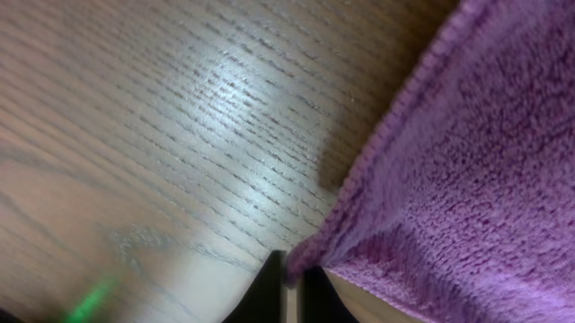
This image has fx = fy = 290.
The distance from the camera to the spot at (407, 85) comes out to 0.081 m.
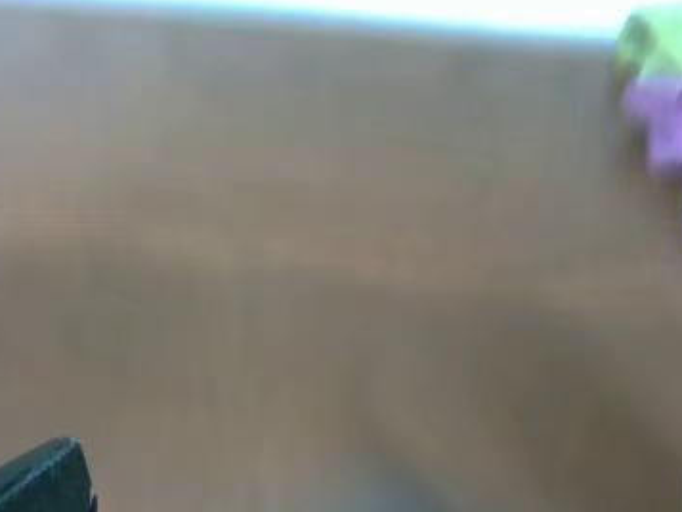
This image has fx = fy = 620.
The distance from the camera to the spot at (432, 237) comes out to 0.362 m.
